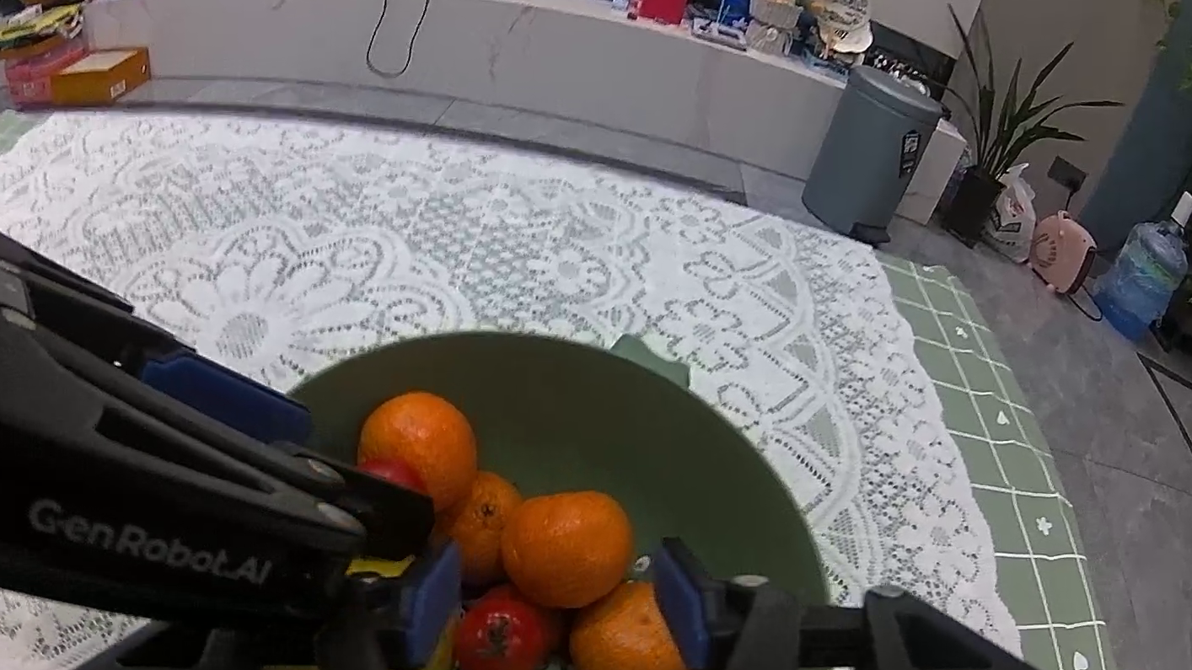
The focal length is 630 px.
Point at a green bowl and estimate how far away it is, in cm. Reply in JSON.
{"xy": [566, 416], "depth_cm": 25.1}
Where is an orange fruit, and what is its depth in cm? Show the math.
Pixel: (416, 428)
Edges: (372, 412), (475, 475)
Size in pixels = sqrt((475 - 372)**2 + (475 - 412)**2) = 121 px
Actual size ~ 4.3 cm
Depth = focal length * actual size / size in pixels = 630 * 4.3 / 121 = 22.4 cm
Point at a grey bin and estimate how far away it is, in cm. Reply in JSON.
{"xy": [884, 124], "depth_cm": 123.9}
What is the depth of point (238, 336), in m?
0.324
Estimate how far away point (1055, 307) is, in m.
1.525
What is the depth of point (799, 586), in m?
0.191
